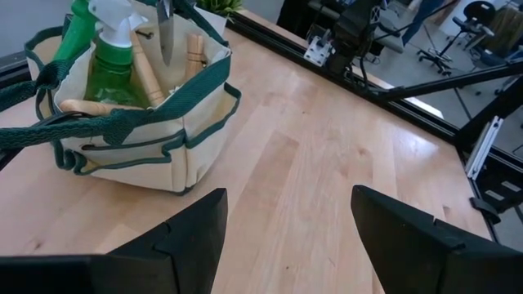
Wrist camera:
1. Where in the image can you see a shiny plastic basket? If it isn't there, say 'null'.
null
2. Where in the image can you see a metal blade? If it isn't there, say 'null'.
(x=166, y=33)
